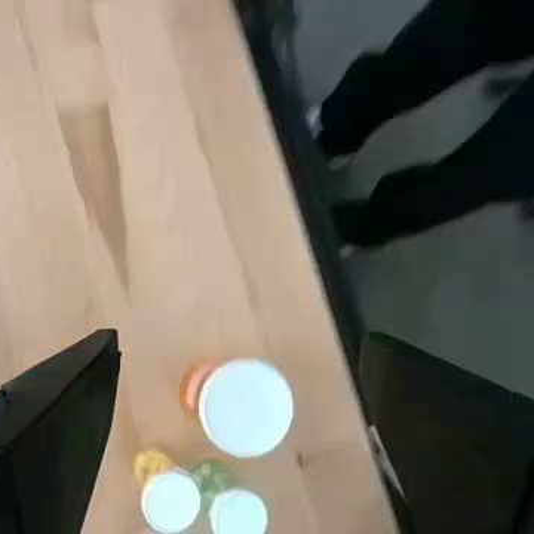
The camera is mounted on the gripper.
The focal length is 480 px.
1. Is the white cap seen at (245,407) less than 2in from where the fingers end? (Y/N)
N.
